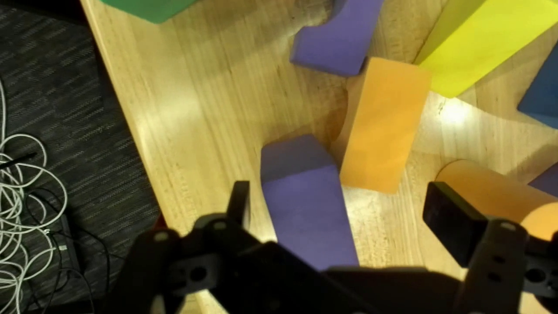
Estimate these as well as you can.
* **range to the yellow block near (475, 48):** 7.3 in.
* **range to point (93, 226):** 47.3 in.
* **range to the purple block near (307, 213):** 6.2 in.
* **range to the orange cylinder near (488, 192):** 7.7 in.
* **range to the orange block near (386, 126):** 7.4 in.
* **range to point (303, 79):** 8.5 in.
